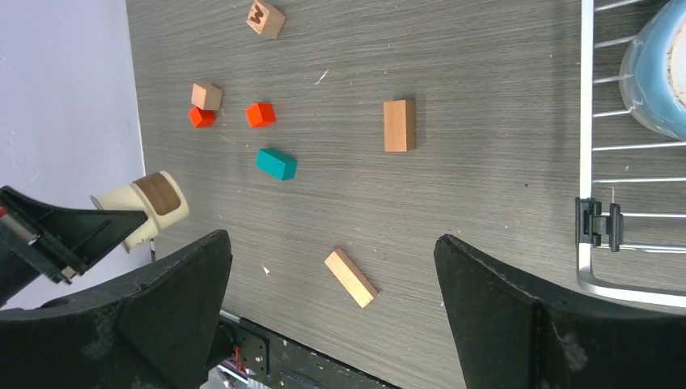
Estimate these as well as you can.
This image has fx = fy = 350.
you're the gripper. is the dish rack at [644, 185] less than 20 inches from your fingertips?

Yes

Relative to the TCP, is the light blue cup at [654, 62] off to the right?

Yes

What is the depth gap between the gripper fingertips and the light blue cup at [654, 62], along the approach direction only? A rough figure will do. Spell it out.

Three inches

